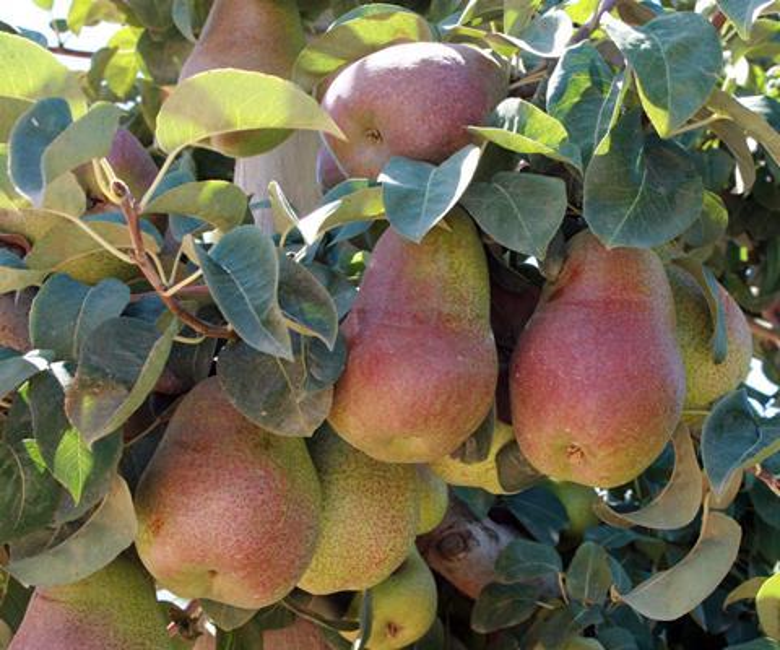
What's the range from the camera to the leaf at pixel (231, 116) (centimetres)? Answer: Approx. 76.0 centimeters.
To pick up the green pear at pixel (418, 346), how wide is it across (centimetres)? Answer: Approx. 6.4 centimeters.
From this photo, how wide is the ripe pear at pixel (598, 368) (centimetres)? Answer: Approx. 7.0 centimeters.
Determine whether the leaf at pixel (231, 116) is narrower than 2 centimeters. (Y/N) Answer: N.
Checking: how far is the yellow-green pear at pixel (359, 517) from my camera right now (centimetres)? Answer: Approx. 84.9 centimeters.
